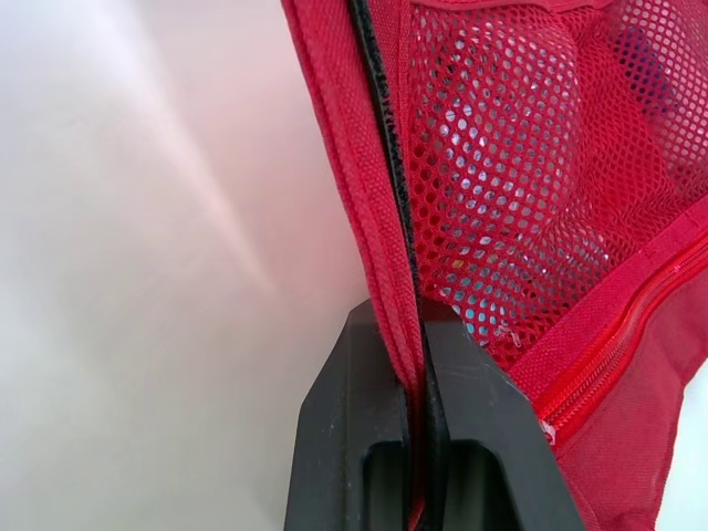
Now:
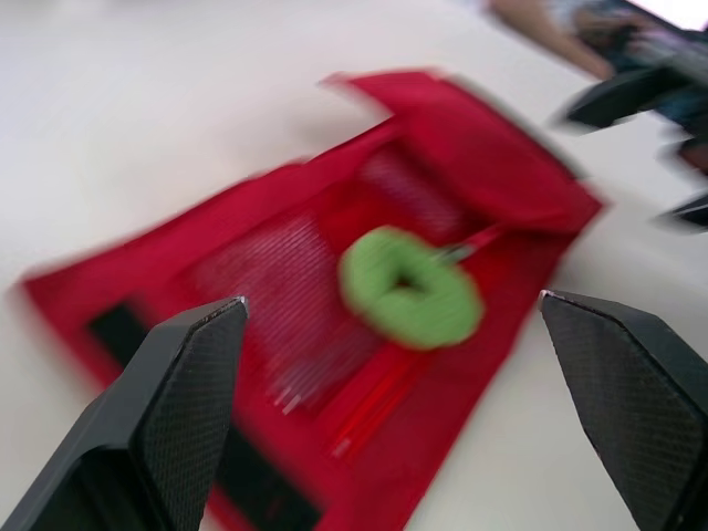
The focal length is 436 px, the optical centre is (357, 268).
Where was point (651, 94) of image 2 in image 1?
out of view
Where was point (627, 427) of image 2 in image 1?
on the gripper
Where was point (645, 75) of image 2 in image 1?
out of view
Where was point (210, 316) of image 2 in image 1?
on the gripper
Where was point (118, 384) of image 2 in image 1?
on the gripper
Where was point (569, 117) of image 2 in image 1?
out of view
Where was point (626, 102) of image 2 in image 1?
out of view
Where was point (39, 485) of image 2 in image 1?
on the gripper
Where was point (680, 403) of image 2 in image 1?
on the gripper
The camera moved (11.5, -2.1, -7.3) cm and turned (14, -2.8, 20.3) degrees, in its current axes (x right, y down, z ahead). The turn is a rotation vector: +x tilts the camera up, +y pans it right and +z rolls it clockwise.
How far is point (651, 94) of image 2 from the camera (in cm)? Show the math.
Match in image 1: out of view, so can't triangulate
Depth by eye ≈ 23.9 cm
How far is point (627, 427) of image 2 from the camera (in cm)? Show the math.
Match in image 1: it moves with the camera, so can't triangulate
Depth by eye ≈ 7.1 cm
